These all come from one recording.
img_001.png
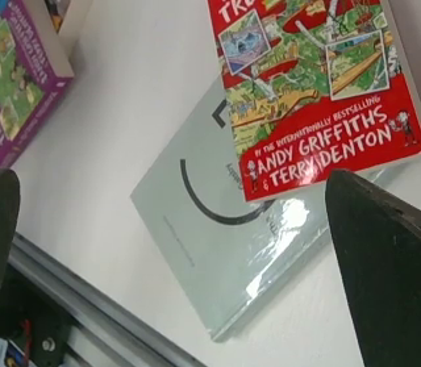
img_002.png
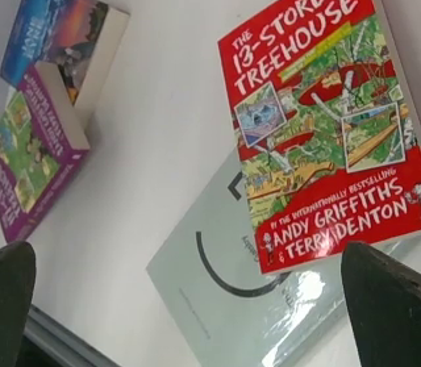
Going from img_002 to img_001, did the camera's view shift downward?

Yes

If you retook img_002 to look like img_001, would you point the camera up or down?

Down

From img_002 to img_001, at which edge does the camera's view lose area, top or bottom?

Top

